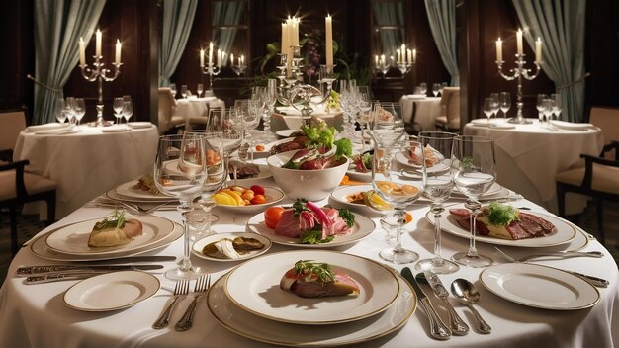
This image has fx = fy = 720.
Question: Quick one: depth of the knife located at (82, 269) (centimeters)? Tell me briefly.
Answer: The depth of the knife located at (82, 269) is 121.1 cm.

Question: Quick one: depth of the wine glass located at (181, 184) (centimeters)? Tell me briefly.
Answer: The depth of the wine glass located at (181, 184) is 120.5 cm.

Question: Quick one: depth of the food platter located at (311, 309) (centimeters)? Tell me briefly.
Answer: The depth of the food platter located at (311, 309) is 104.6 cm.

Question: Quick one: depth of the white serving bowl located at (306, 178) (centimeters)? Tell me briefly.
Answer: The depth of the white serving bowl located at (306, 178) is 155.5 cm.

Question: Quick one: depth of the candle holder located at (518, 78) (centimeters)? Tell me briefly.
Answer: The depth of the candle holder located at (518, 78) is 438.5 cm.

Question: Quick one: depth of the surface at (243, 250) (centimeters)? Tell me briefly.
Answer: The depth of the surface at (243, 250) is 127.8 cm.

